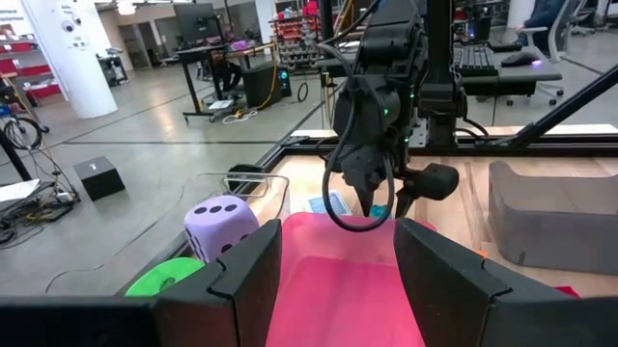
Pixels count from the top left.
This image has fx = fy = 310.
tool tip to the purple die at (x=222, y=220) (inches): 12.5
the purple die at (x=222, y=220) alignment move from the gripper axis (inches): left: 4.9 / down: 5.2
